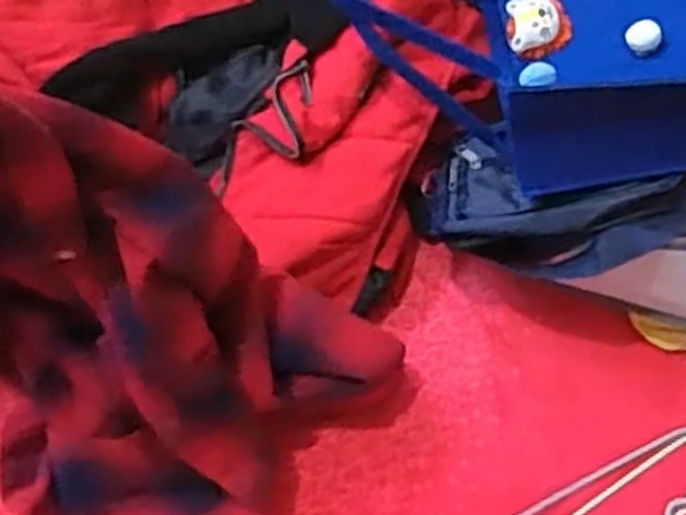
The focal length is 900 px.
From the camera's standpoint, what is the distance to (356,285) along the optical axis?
32.80 inches

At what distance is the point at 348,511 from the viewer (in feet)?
2.622

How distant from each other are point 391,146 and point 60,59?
0.316 meters

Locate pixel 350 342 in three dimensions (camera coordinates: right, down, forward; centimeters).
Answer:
(0.9, 6.8, 76.3)

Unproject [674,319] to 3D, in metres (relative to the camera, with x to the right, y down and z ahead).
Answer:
(0.301, 0.057, 0.799)

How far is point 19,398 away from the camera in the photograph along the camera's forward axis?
0.843 meters

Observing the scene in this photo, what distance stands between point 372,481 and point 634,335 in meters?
0.278

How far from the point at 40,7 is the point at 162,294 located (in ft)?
1.172

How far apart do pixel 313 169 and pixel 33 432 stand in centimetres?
32.1

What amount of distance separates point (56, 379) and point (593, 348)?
47.2 cm

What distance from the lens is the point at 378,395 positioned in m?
0.799

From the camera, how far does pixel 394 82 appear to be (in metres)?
0.802

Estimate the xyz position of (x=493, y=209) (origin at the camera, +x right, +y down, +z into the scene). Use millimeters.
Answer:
(127, -40, 742)

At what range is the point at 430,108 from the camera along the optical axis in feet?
2.618

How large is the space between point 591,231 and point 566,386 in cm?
17.7

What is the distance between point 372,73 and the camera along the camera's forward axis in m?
0.805

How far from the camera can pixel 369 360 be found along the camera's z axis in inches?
30.00

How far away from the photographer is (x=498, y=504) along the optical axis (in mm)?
791
